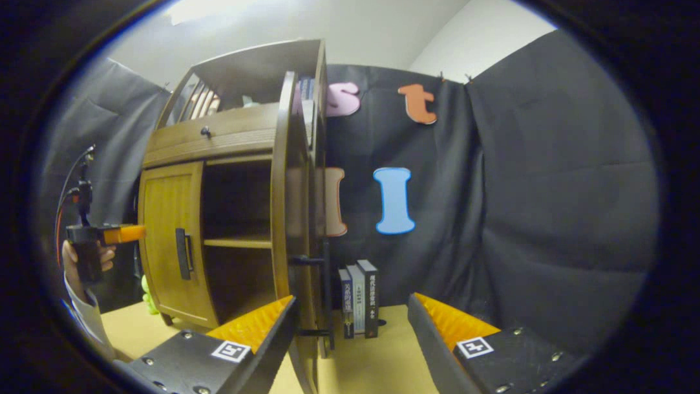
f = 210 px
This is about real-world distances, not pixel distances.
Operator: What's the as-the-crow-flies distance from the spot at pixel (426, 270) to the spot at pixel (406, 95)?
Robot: 0.970 metres
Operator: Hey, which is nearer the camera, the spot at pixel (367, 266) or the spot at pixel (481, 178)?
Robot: That's the spot at pixel (367, 266).
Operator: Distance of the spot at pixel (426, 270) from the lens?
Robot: The depth is 0.815 metres.
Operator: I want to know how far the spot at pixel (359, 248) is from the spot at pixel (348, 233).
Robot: That's roughly 0.083 metres.
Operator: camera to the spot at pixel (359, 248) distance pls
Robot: I'd estimate 0.822 metres.
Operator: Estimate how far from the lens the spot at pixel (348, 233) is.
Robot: I'd say 0.827 metres.
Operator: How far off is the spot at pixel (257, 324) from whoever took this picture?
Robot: It's 0.090 metres away.
